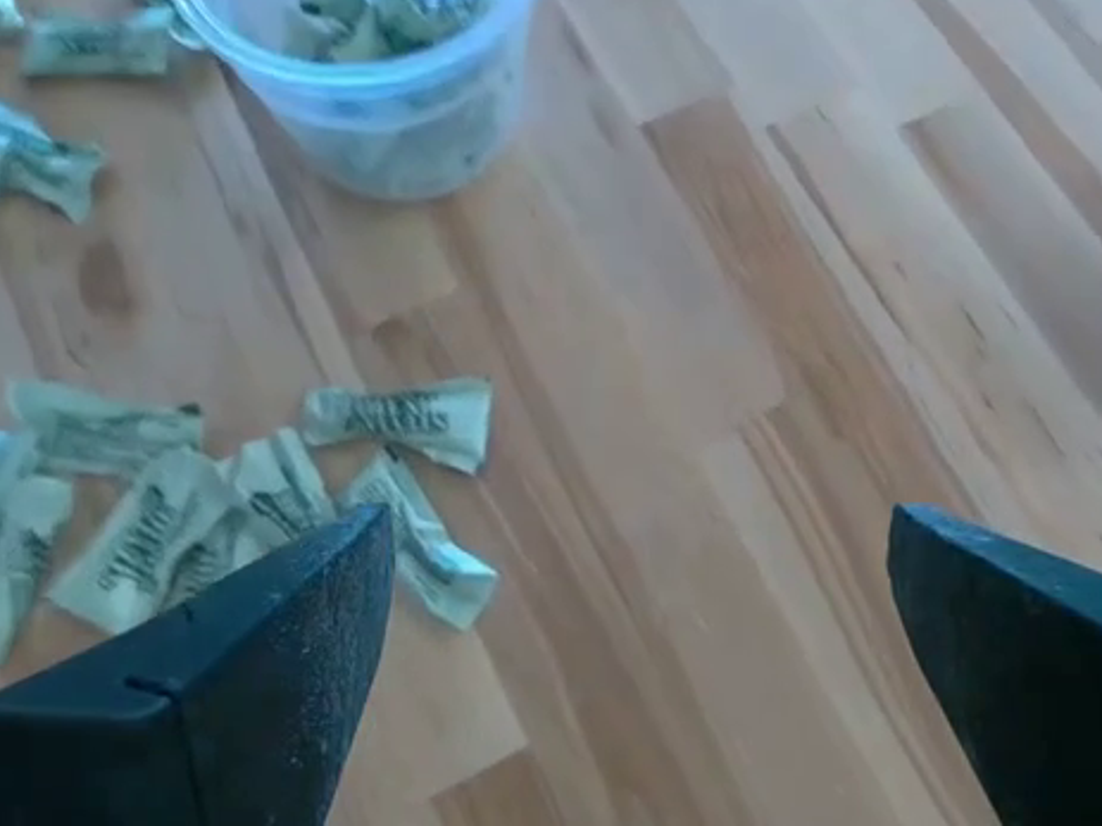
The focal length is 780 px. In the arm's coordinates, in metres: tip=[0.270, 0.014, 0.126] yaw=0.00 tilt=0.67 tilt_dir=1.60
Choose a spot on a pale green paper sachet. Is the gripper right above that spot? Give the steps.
Pale green paper sachet: pixel (453, 579)
Going straight down, the gripper lands at: (622, 598)
Gap right in the image ≈ -0.052 m
Gap up in the image ≈ 0.005 m
Image right, in the arm's axes = (cos(yaw), sin(yaw)) = (cos(0.00), sin(0.00)) = (1.000, 0.000)
Image up, in the arm's axes = (-sin(yaw), cos(yaw)) = (0.000, 1.000)
Move = gap right · image right + gap up · image up = -0.052 · (1.000, 0.000) + 0.005 · (0.000, 1.000) = (-0.052, 0.005) m
Target = tip + move = (0.270, 0.014) + (-0.052, 0.005) = (0.218, 0.019) m
Length of the move = √((-0.052)² + 0.005²) = 0.052 m
Lined up (within 0.02 m)? 0.052 ≥ 0.02, so no
